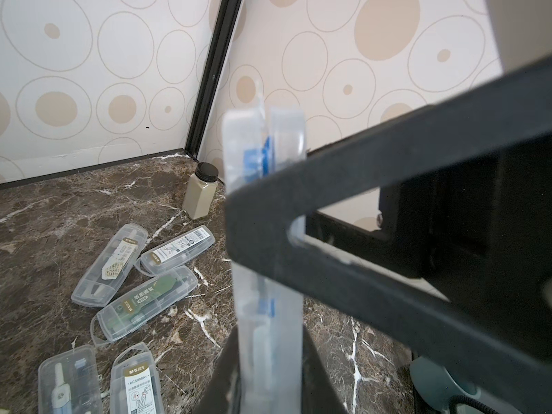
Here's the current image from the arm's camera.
> Determine whether pixel (208, 394) is located at a distance greater than 4 cm from the camera. (Y/N)
Y
> Give me the depth of pixel (213, 392). Roughly is fine.
6 cm
> Pixel (46, 313) nearer to the lens than pixel (55, 186)? (Y/N)
Y
> Which has the lower depth value, pixel (203, 348) or pixel (192, 184)?
Pixel (203, 348)
> Tell me the distance from the viewpoint to pixel (78, 305). Roughly is fine.
28 cm
> Measure the straight-line distance from pixel (46, 313) to pixel (203, 348). Roughly is fine.
19 cm
